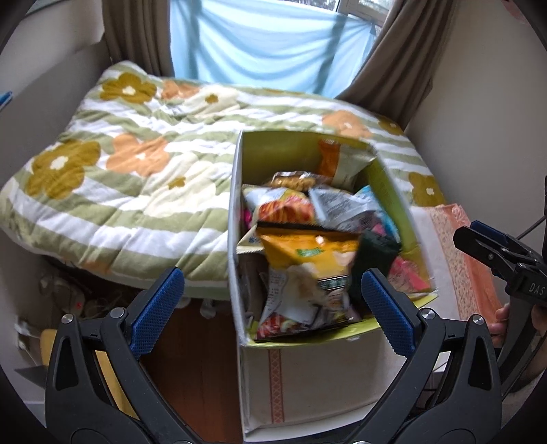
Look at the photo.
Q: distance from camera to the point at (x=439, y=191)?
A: 85.7 centimetres
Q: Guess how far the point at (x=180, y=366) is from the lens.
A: 67.2 centimetres
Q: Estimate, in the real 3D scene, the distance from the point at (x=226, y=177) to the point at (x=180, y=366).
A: 83.7 centimetres
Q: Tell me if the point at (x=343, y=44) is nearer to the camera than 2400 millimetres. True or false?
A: true
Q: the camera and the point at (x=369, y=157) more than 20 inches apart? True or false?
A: false
